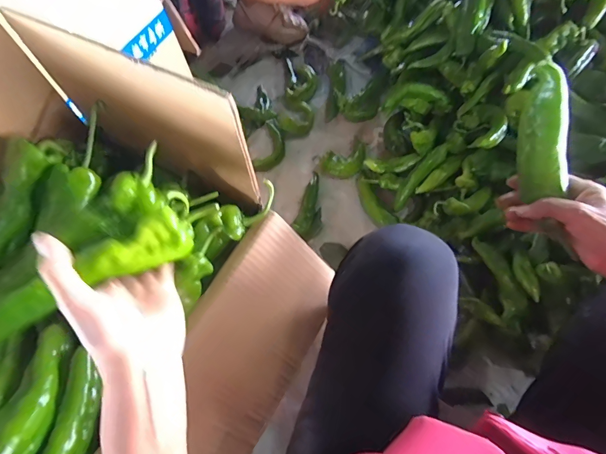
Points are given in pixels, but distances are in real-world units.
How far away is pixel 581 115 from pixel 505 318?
42.6 centimetres

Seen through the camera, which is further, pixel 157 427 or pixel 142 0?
pixel 142 0

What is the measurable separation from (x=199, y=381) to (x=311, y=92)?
2.910ft

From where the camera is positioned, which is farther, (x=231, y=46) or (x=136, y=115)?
(x=231, y=46)

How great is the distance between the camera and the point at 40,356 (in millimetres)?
385

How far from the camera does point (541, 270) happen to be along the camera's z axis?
2.118 feet

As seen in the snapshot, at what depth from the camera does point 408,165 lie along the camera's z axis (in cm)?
85.9

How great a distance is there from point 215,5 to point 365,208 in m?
0.752

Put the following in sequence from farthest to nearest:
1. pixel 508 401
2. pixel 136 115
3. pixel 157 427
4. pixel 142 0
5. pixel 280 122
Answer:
pixel 280 122
pixel 508 401
pixel 142 0
pixel 136 115
pixel 157 427

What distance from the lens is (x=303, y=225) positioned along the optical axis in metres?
0.839

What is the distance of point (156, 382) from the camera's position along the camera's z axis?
0.268 metres

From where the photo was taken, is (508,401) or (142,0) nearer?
(142,0)

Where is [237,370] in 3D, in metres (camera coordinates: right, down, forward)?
(-0.075, 0.165, 0.423)

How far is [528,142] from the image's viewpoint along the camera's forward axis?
1.396 feet

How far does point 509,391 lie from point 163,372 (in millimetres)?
667

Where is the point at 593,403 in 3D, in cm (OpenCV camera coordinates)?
(32.5, 19.9, 42.4)

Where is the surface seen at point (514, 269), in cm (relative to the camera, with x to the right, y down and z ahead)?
(38.2, 7.6, 68.0)

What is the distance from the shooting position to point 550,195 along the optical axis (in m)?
0.422

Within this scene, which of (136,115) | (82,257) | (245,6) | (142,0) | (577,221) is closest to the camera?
(82,257)

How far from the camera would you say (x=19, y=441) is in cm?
31.7

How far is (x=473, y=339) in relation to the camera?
2.386 feet

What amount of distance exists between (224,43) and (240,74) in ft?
0.514

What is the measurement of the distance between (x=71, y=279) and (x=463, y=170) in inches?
28.86
